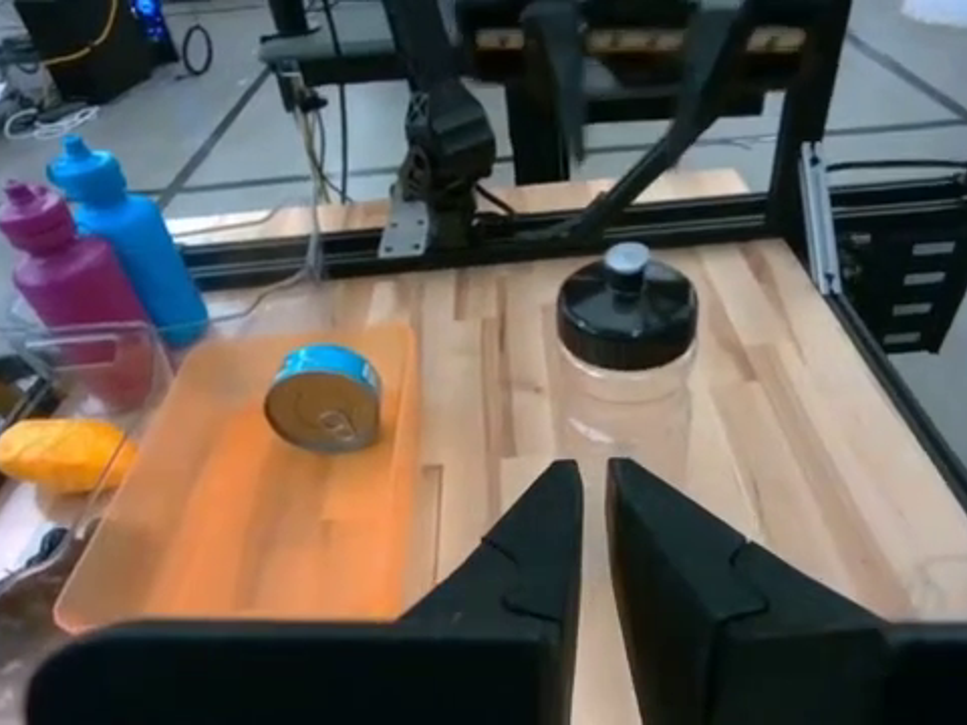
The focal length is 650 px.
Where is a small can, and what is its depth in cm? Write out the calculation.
Location: (325, 389)
Opposite edges: (266, 398), (379, 398)
Apparent size = 379 - 266 = 113 px
Physical size: about 8.2 cm
Depth = focal length * physical size / apparent size = 650 * 8.2 / 113 = 47.2 cm
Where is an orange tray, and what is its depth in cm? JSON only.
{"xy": [254, 530], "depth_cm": 47.1}
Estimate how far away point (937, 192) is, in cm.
72.9
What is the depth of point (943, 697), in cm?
3.6
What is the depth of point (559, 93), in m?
0.317
